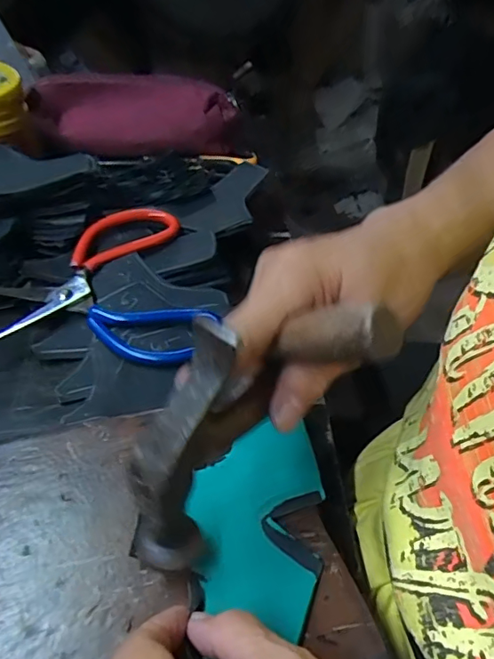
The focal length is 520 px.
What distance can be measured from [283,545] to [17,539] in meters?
0.133

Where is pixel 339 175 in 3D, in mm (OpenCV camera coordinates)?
(365, -580, 2068)

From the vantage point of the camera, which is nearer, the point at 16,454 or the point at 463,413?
the point at 463,413

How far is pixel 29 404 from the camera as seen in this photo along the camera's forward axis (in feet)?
1.142

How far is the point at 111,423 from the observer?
12.29 inches

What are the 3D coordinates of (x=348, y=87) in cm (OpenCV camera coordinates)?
(37.3, -85.3, 196.2)

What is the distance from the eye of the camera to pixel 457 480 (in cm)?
20.0

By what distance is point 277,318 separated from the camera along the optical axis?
21.9 cm

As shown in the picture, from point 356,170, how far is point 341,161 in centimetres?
6.9

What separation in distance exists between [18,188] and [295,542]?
36.1 cm

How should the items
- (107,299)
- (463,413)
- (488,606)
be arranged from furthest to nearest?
(107,299)
(463,413)
(488,606)

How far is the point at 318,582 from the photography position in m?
0.230

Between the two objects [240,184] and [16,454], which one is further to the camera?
[240,184]

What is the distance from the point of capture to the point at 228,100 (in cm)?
62.8

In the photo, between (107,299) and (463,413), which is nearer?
(463,413)

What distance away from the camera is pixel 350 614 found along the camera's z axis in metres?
0.220

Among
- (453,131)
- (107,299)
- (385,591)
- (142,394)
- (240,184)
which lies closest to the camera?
(385,591)

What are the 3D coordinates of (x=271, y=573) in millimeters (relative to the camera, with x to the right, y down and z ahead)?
(12, 117, 235)

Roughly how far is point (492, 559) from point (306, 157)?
1983 mm

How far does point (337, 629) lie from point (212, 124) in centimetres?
54.8

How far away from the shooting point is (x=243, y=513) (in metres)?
0.256

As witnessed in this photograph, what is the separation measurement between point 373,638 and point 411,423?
104mm

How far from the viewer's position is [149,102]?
606 mm
